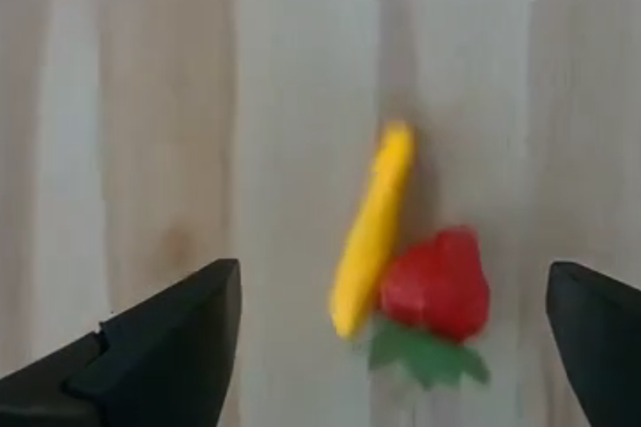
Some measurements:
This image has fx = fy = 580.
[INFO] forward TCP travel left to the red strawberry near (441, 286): 4.8 cm
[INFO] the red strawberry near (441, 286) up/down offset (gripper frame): 2.8 cm down
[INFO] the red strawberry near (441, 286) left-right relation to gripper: Right
